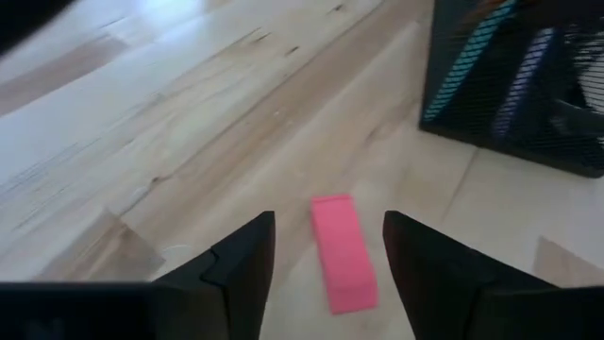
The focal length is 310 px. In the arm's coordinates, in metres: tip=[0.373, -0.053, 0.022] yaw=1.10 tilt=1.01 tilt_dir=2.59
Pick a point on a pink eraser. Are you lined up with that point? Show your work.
Pink eraser: at (349, 275)
Spot straight below the gripper: (318, 258)
Gap right in the image ~ 0.013 m
Gap up in the image ~ -0.007 m
Image right, in the arm's axes = (cos(yaw), sin(yaw)) = (cos(1.10), sin(1.10)) = (0.454, 0.891)
Image up, in the arm's axes = (-sin(yaw), cos(yaw)) = (-0.891, 0.454)
Move = gap right * image right + gap up * image up = 0.013 * (0.454, 0.891) + (-0.007) * (-0.891, 0.454) = (0.012, 0.008) m
Target = tip + move = (0.373, -0.053) + (0.012, 0.008) = (0.385, -0.045) m
Length of the move = sqrt(0.012**2 + 0.008**2) = 0.014 m
Lined up (within 0.02 m)? 0.014 < 0.02, so yes
